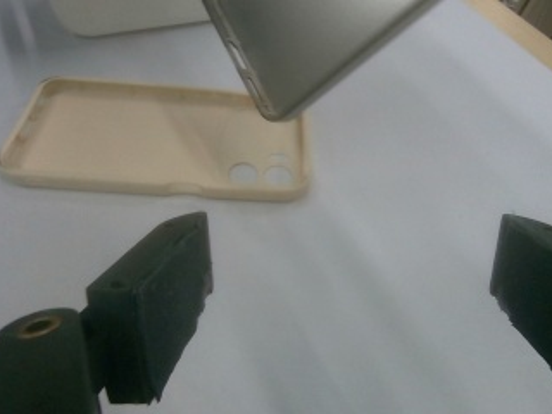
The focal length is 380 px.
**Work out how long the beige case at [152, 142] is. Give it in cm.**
16.5

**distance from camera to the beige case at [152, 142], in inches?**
8.8

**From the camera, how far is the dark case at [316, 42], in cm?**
14.7

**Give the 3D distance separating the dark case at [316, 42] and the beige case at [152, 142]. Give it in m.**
0.128

